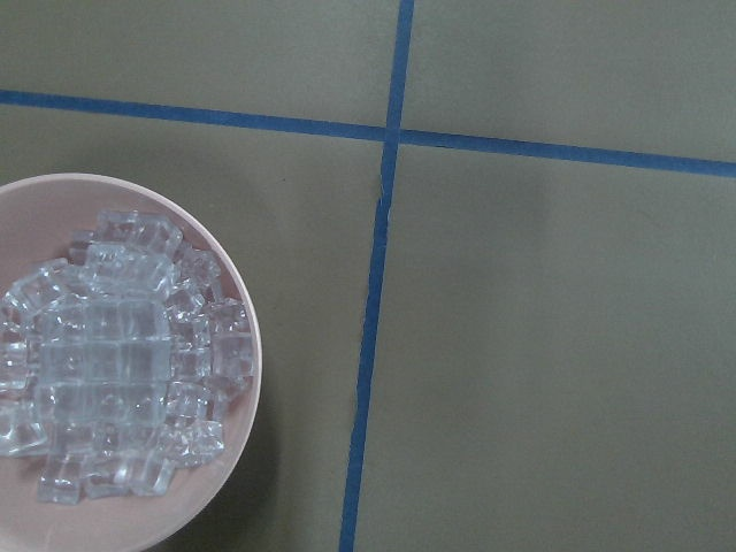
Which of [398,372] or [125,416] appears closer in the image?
[125,416]

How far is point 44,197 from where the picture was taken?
11.33 inches

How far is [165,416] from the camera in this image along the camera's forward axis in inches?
12.36

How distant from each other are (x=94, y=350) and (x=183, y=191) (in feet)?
0.41

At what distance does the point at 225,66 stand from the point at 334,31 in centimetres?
8.0

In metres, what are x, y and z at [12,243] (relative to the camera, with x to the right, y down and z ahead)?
(-0.210, -0.018, 0.312)

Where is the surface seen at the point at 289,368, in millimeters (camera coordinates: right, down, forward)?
(-55, 65, 367)

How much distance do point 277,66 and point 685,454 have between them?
389 mm

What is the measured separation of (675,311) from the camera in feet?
1.20

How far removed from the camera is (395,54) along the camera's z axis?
1.228 ft

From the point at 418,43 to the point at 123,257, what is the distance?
243mm

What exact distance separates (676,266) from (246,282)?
297mm

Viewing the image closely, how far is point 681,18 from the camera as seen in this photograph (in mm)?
372

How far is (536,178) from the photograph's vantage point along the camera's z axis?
36.9 centimetres

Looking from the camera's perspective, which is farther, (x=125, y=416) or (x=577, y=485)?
(x=577, y=485)

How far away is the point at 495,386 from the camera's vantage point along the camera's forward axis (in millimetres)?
364

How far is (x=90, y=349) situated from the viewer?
1.010 feet

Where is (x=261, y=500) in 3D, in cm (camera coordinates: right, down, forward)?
(-7.4, 15.5, 36.3)

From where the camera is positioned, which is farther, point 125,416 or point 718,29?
point 718,29

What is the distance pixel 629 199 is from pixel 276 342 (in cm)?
26.3

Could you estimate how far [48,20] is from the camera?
1.248ft
